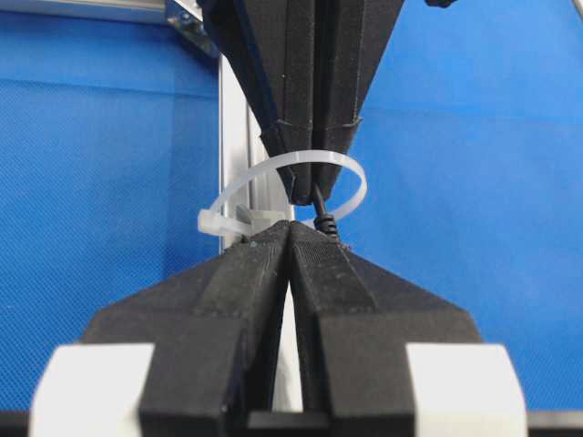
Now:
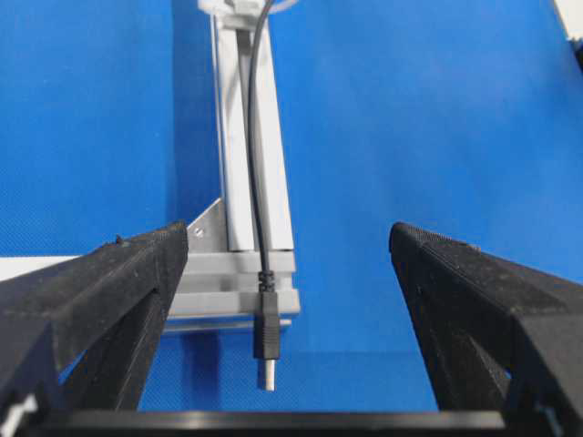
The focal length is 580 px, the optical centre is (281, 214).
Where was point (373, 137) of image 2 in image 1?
hidden
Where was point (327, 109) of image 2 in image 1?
hidden
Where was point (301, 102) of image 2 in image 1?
hidden
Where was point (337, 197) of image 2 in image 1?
out of view
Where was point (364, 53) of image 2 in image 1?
[434, 260]
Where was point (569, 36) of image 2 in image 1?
out of view
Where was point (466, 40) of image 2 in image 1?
[570, 232]
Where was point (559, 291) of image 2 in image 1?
on the gripper
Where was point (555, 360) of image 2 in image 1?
on the gripper
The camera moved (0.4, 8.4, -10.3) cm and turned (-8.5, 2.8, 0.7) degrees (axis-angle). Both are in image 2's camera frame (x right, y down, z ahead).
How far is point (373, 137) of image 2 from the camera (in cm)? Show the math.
In image 1: hidden, so can't triangulate
Depth by eye ≈ 34.3 cm
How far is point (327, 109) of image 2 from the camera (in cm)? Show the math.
In image 1: hidden, so can't triangulate
Depth by eye ≈ 34.6 cm
